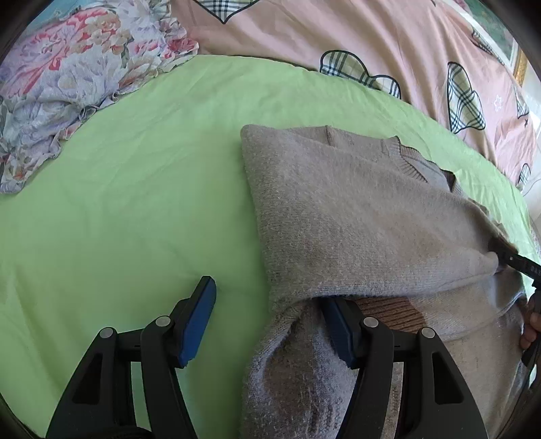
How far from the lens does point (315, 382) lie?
0.258 feet

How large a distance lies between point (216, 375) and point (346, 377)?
6.8 cm

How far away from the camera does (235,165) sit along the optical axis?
0.169 meters

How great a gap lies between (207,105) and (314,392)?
281 mm

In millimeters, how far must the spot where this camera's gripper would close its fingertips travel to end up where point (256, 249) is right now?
22

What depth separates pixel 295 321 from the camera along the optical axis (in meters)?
0.097

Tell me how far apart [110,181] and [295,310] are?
178 millimetres

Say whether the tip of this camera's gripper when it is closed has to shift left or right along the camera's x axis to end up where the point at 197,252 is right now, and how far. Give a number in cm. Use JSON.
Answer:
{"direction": "left", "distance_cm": 4.3}

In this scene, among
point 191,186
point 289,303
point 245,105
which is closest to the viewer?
point 289,303

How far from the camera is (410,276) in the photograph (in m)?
0.100

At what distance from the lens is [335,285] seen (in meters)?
0.094

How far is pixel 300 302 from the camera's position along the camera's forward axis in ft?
0.321

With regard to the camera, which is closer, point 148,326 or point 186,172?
point 148,326

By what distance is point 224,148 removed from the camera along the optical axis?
0.586ft

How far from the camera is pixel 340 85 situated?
308 mm

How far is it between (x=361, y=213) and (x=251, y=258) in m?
0.080

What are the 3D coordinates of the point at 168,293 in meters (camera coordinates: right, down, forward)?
(-0.057, 0.038, 0.106)

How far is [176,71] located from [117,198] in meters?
0.285

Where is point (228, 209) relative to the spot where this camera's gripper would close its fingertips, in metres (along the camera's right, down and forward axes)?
(-0.027, -0.048, 0.015)

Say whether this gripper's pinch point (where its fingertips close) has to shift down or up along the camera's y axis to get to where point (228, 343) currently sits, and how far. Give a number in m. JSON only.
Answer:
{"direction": "down", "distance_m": 0.027}

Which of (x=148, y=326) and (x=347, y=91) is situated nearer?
(x=148, y=326)

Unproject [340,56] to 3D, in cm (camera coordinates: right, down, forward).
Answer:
(14.8, -34.2, 29.0)

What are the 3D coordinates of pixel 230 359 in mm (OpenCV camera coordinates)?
(-19, 69, 93)

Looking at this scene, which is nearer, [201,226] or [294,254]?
[294,254]

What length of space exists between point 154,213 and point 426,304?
0.207 metres

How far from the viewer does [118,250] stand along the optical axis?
0.371 feet

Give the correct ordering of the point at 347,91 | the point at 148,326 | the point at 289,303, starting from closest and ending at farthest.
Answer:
the point at 148,326
the point at 289,303
the point at 347,91
